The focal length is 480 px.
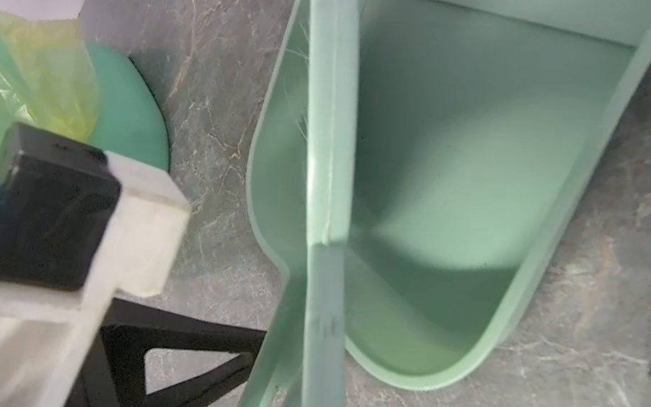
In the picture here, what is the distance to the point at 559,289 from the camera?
14.4 cm

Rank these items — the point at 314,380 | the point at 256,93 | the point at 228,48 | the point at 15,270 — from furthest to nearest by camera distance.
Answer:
1. the point at 228,48
2. the point at 256,93
3. the point at 15,270
4. the point at 314,380

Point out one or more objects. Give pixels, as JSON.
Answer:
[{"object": "matching brush", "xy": [326, 105]}]

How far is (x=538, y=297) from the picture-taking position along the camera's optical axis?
0.15 m

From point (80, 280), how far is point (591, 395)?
0.467 ft

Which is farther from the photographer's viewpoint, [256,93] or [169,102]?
[169,102]

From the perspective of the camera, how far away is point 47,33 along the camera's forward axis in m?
0.33

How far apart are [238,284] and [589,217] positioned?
8.72 inches

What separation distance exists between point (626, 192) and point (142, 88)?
1.216 feet

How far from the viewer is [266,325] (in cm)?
28.6

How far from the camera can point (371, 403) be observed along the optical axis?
0.706 ft

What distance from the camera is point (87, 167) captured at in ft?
0.40

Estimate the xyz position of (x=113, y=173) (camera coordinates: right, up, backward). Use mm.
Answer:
(-56, 8, -125)

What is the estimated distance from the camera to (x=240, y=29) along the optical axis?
0.28 m

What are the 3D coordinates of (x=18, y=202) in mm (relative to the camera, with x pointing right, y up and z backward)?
(-72, 1, -112)

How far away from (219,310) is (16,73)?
0.20 m

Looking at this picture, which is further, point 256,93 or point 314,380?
point 256,93

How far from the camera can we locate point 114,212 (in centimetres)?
12.2
